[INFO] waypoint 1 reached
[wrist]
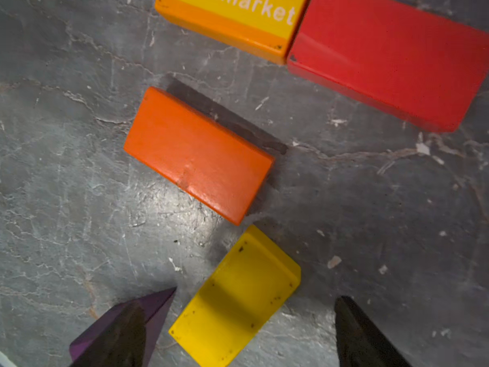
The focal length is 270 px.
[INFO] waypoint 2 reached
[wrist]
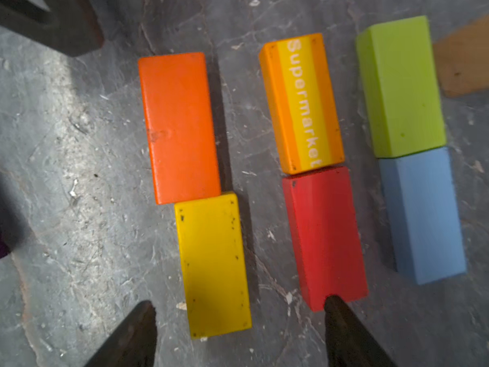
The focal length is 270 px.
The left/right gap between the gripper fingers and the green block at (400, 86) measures 8 cm to the right.
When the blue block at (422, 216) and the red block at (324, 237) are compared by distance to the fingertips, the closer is the red block.
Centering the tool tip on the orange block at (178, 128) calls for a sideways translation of 3 cm to the left.
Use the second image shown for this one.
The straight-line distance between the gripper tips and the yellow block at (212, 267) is 3 cm.
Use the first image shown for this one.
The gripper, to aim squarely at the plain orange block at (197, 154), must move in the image up.
